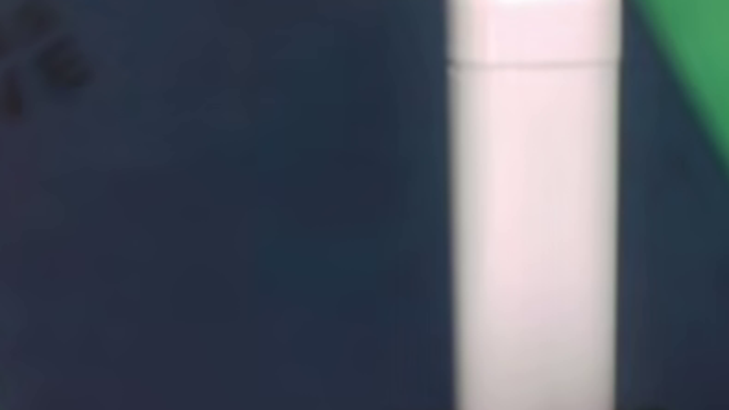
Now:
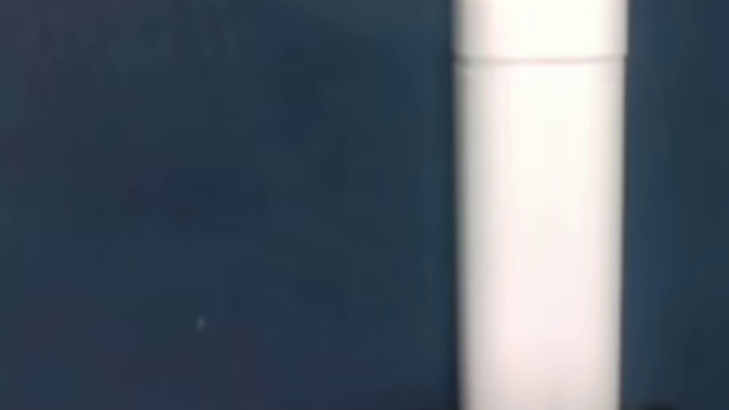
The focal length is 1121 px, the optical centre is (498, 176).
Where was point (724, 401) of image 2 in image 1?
[414, 333]
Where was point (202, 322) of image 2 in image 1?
[114, 349]
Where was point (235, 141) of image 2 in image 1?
[107, 251]
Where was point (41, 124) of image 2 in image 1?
[3, 264]
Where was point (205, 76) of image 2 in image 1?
[83, 221]
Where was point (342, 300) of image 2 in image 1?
[188, 322]
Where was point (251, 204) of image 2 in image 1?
[125, 282]
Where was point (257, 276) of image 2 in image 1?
[138, 319]
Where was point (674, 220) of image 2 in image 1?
[361, 242]
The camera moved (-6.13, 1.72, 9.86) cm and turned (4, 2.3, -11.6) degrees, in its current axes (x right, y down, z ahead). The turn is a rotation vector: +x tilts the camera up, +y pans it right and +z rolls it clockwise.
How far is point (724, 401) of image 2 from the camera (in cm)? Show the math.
In image 1: (414, 333)
Lens distortion: small
Without the rotation = (414, 333) rotated by (-4, -2.3, 11.6) degrees = (329, 389)
Shift in x = 329 − 724 = -395 px
Pixels from centre = 329 − 498 = -169 px
Depth = (focal length × move right − pixels from centre × move ahead) / shift = (1121 × (-6.13) − (-169) × 9.86) / (-395) = (-6871.73 − (-1666.34)) / (-395) = -5205.39 / (-395) = 13.2 cm
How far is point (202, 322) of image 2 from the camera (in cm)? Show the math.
In image 1: (114, 349)
Lens distortion: small
Without the rotation = (114, 349) rotated by (-4, -2.3, 11.6) degrees = (23, 345)
Shift in x = 23 − 202 = -179 px
Pixels from centre = 23 − 498 = -475 px
Depth = (focal length × move right − pixels from centre × move ahead) / shift = (1121 × (-6.13) − (-475) × 9.86) / (-179) = (-6871.73 − (-4683.5)) / (-179) = -2188.23 / (-179) = 12.2 cm
